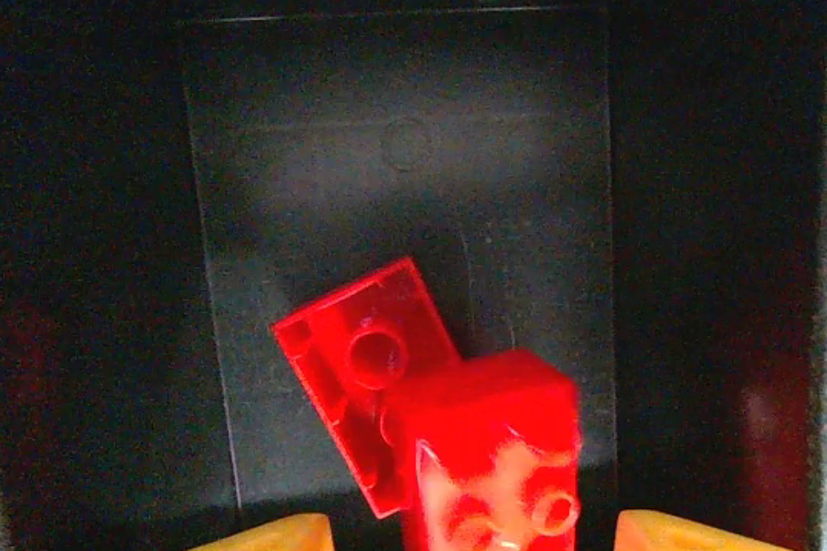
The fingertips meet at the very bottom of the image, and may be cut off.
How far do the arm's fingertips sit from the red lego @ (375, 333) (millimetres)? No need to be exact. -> 46mm.
